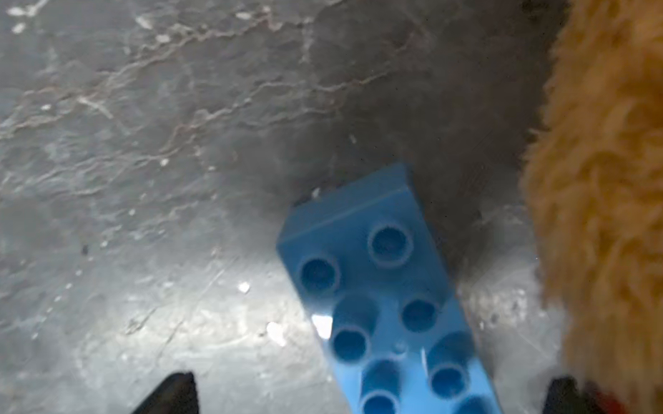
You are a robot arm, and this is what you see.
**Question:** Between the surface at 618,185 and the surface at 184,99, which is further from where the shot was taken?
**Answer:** surface at 184,99

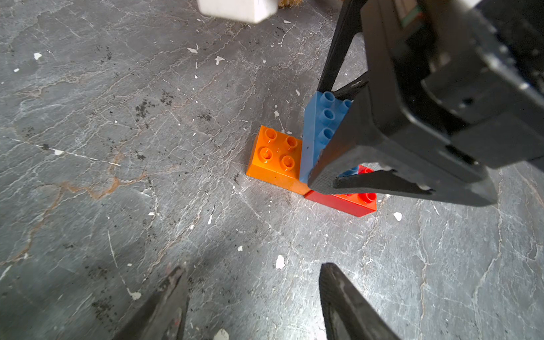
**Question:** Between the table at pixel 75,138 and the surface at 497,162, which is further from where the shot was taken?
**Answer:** table at pixel 75,138

